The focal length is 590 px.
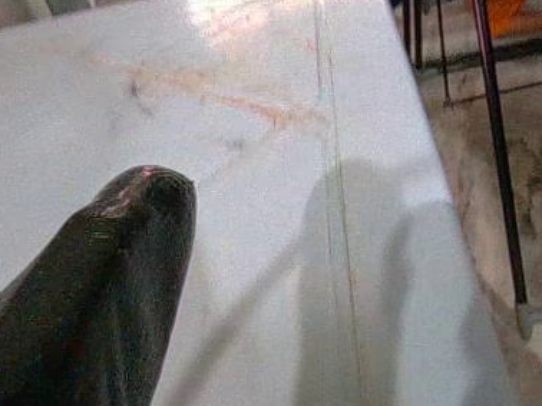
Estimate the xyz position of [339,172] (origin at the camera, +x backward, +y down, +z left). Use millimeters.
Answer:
(-186, -10, -22)

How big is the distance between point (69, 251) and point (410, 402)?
0.268 ft

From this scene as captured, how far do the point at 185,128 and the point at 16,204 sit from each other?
2.54 inches

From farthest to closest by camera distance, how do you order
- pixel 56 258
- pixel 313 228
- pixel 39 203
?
pixel 39 203 → pixel 313 228 → pixel 56 258

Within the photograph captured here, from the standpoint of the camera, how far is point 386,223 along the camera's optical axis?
0.164 metres

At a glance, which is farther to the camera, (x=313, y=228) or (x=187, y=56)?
(x=187, y=56)

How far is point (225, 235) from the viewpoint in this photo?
178 millimetres

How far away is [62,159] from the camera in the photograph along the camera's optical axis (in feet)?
0.769

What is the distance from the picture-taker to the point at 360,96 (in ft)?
0.714

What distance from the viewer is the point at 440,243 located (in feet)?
0.503

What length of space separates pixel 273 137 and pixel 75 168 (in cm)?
7.6

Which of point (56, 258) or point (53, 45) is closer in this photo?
point (56, 258)

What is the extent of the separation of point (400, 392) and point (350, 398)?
0.011 meters

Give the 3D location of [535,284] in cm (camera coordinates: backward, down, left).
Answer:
(-101.0, 14.8, -47.4)

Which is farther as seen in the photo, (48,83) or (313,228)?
(48,83)

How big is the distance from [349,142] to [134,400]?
0.132m

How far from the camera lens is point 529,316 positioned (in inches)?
36.15

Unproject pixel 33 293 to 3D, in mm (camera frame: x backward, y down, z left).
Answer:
(-68, 10, 26)

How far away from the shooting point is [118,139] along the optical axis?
0.237m

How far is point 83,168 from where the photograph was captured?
8.88 inches

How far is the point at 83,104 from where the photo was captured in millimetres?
268

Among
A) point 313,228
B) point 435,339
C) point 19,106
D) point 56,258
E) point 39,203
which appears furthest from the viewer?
point 19,106
